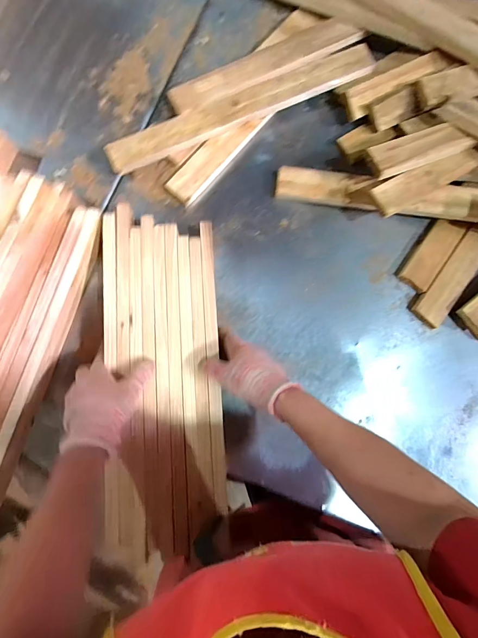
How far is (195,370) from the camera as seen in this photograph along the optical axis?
528 millimetres

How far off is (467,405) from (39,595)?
65.0cm

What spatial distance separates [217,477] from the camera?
0.51 m

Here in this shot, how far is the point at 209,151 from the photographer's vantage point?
61.0cm

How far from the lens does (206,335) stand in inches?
21.14

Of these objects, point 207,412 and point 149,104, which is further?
point 149,104

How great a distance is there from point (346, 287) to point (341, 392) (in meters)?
0.18

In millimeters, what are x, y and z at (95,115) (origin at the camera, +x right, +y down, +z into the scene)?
(-266, -378, 640)

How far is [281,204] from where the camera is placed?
61.9 cm

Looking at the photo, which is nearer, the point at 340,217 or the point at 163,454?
the point at 163,454

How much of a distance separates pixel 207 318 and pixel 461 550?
39.5 cm

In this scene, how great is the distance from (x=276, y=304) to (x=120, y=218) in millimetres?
293

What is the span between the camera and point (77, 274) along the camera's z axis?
55.5cm

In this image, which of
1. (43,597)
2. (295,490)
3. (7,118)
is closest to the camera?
(43,597)

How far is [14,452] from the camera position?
0.52 m

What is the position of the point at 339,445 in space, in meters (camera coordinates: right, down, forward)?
(0.114, 0.144, 0.391)

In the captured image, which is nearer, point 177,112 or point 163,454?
point 163,454

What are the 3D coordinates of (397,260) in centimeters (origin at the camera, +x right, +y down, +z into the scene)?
(28.7, -10.6, 62.3)

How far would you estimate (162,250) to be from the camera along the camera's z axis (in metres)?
0.55

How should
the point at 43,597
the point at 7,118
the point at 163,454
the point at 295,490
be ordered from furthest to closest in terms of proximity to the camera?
the point at 7,118, the point at 295,490, the point at 163,454, the point at 43,597

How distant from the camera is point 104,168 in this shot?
0.63 metres

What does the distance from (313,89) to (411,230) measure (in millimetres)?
312

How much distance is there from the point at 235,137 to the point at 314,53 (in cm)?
22.0
